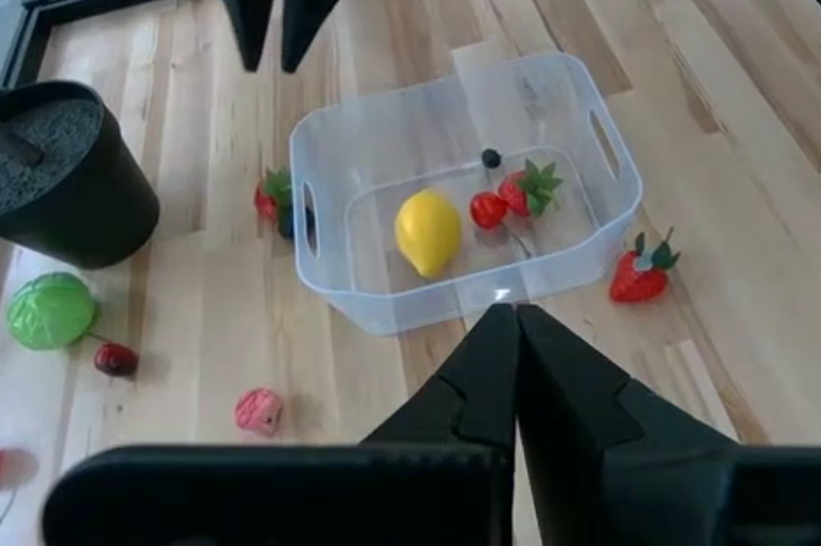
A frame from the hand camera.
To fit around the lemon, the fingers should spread 4.9 centimeters.
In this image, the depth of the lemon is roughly 35.8 centimeters.
